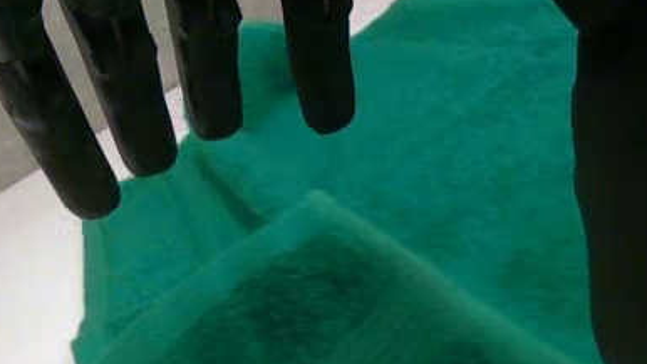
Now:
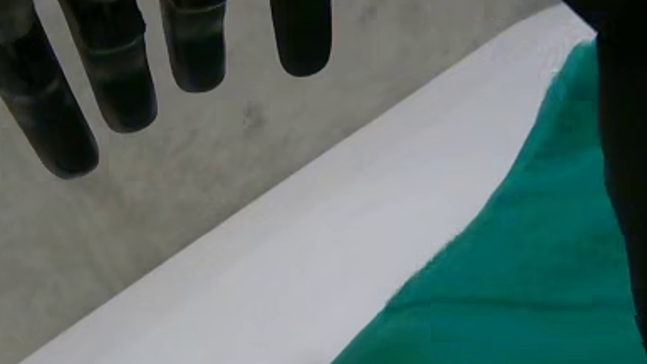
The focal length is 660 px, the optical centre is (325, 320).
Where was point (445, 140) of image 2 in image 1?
out of view
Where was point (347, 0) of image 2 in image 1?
out of view
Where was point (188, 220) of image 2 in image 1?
out of view
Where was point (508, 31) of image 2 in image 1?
out of view
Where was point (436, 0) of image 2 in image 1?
out of view
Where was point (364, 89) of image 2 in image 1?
out of view
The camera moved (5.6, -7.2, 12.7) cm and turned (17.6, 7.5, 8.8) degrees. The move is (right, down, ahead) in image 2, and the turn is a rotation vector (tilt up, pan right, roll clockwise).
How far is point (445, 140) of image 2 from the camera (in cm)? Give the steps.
Same point in image 1: out of view, so can't triangulate
Depth: about 53.7 cm
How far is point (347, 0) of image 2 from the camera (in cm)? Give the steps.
Same point in image 1: out of view, so can't triangulate
Depth: about 72.8 cm
